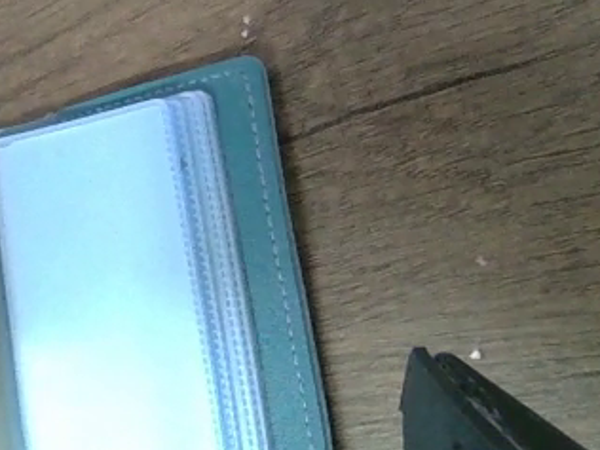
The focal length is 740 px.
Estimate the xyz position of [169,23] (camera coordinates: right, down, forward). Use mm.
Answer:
(-32, -49, 176)

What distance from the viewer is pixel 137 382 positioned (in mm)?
168

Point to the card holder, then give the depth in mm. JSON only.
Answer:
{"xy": [124, 323], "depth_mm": 169}

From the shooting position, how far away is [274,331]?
6.38 inches

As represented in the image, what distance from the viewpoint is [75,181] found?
0.562 feet

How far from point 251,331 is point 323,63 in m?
0.06

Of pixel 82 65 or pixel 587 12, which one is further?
pixel 82 65

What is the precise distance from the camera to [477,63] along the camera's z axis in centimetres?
15.1

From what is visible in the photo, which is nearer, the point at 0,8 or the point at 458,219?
the point at 458,219

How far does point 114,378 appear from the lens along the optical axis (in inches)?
6.72

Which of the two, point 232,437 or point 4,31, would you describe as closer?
point 232,437

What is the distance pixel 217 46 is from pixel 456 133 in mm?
58

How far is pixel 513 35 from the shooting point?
5.83 inches

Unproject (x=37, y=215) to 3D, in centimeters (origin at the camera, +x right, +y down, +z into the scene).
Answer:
(-6.4, -0.2, 17.6)

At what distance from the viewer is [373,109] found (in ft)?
0.52

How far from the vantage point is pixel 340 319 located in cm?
16.4

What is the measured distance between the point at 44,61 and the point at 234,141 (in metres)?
0.07

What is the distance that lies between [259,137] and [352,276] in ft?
0.12
